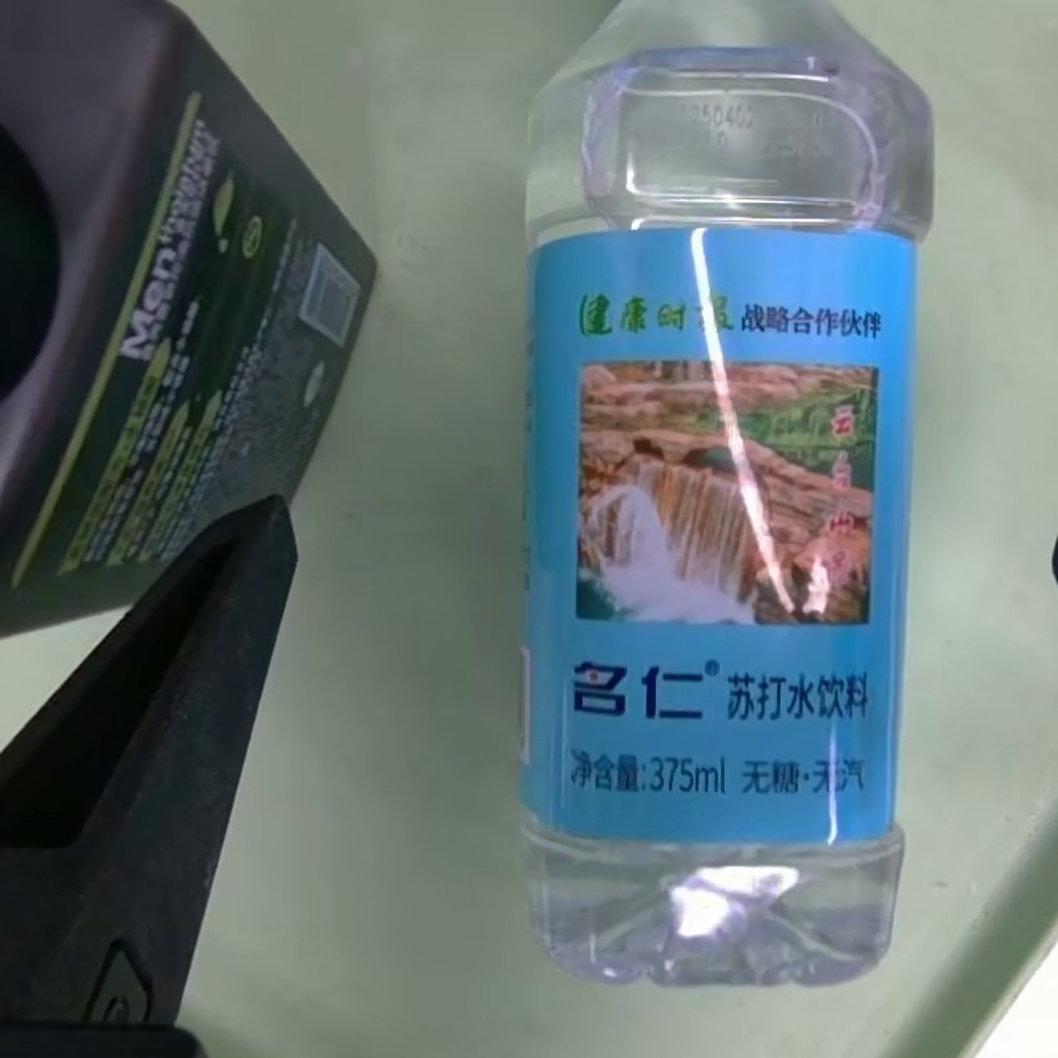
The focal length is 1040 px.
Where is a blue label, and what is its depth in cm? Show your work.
Position in the image: (718, 332)
Edge pixels: (706, 841), (726, 228)
Apparent span = sqrt((726 - 706)^2 + (841 - 228)^2) = 613 px
Physical span ≈ 8.1 cm
Distance from the camera = focal length * physical span / apparent span = 1040 * 8.1 / 613 = 13.7 cm
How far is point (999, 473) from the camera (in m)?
0.198
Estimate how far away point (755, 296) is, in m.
0.134
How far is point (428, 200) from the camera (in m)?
0.191
